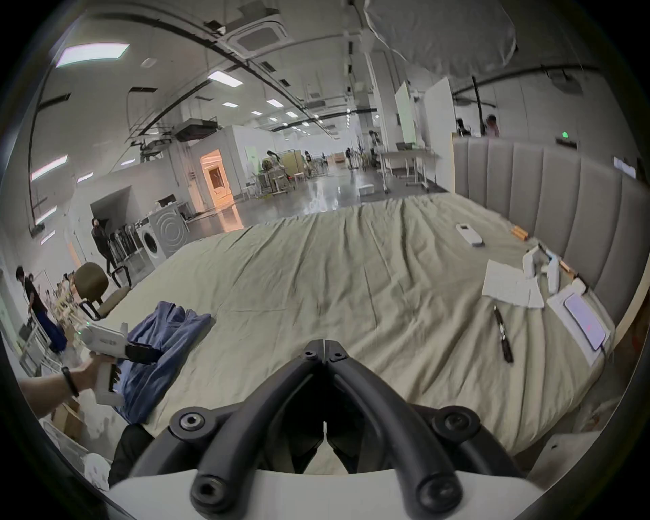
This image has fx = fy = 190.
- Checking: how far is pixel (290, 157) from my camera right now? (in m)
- 6.355 metres
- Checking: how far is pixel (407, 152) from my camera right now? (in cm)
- 275.8 centimetres
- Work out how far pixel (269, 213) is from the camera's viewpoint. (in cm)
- 368.3 centimetres
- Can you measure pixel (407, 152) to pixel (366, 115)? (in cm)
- 486.7 centimetres
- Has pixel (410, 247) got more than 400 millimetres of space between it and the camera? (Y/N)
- Y
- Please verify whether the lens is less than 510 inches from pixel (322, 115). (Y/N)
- Y
